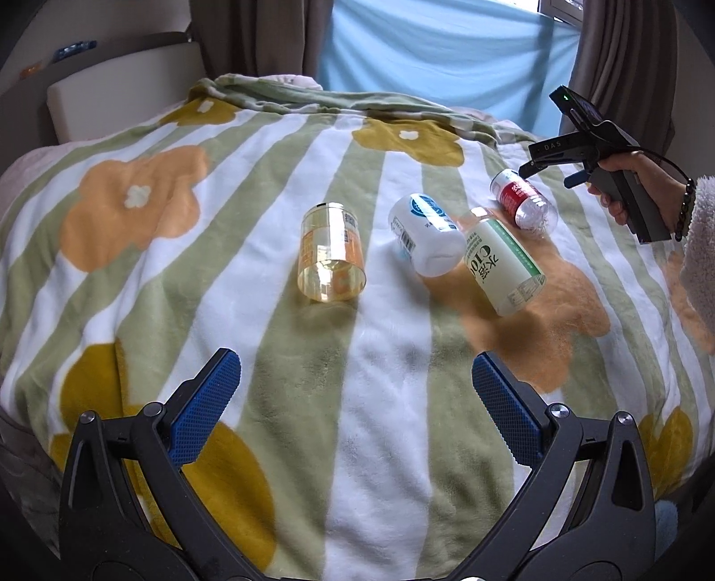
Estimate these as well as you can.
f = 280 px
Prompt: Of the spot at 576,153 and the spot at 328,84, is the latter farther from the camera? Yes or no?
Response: yes

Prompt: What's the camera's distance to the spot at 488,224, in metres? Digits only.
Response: 0.258

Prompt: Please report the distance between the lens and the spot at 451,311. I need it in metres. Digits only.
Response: 0.249

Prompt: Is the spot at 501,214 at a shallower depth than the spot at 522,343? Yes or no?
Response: no

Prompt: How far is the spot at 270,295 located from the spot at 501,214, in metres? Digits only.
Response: 0.351

